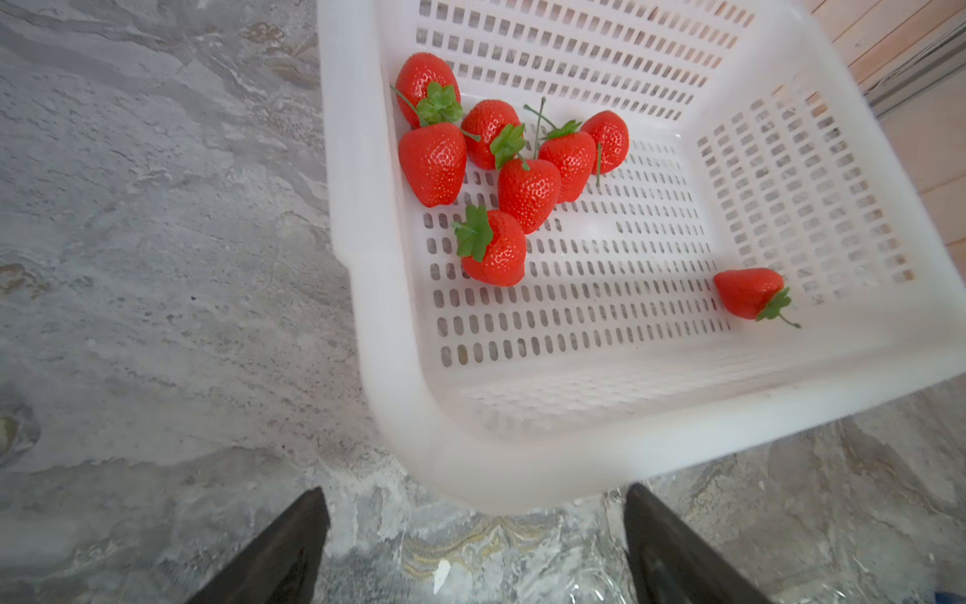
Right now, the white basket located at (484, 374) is ten centimetres from the gripper tips.
